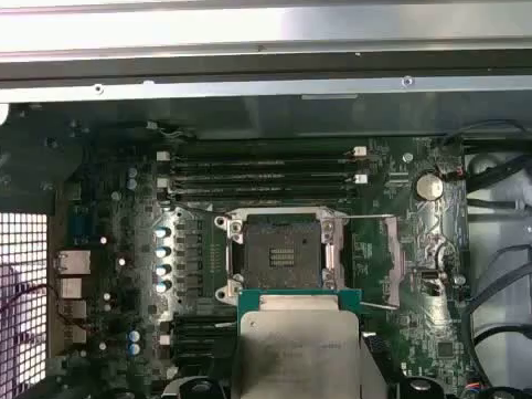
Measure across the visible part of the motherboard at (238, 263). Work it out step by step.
Actual size ≈ 29.9 cm
Edges: (59, 264), (466, 263)
Size in pixels = √((466 - 59)² + (264 - 263)²) = 407 px
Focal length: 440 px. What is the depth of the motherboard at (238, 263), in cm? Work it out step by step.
Distance from the camera = focal length × actual size / size in pixels = 440 × 29.9 / 407 = 32.3 cm
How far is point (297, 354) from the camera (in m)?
0.157
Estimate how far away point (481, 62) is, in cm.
19.3
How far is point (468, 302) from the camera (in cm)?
32.9
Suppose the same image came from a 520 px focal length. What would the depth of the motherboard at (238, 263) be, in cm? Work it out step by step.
Distance from the camera = focal length × actual size / size in pixels = 520 × 29.9 / 407 = 38.2 cm
